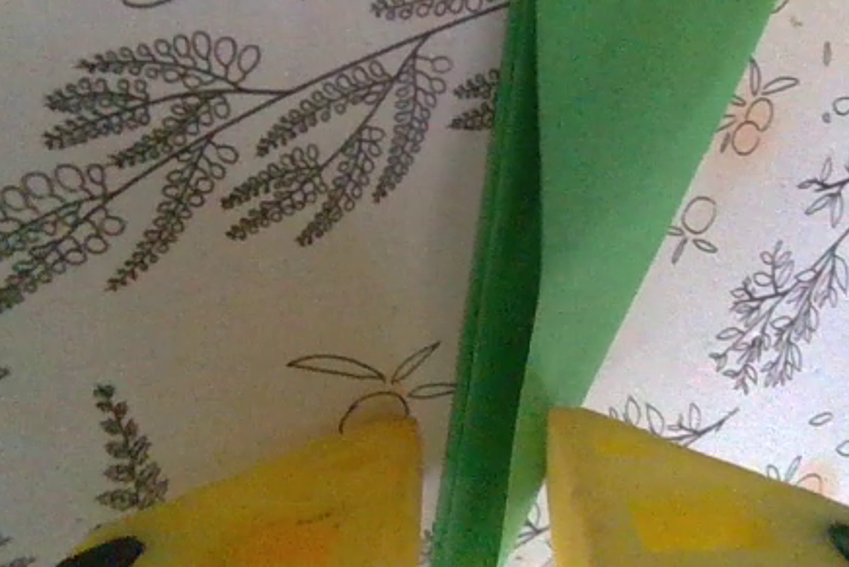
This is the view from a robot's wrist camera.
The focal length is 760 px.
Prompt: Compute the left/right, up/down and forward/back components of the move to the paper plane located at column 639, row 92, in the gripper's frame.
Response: Right by 19mm; up by 39mm; forward by 21mm.

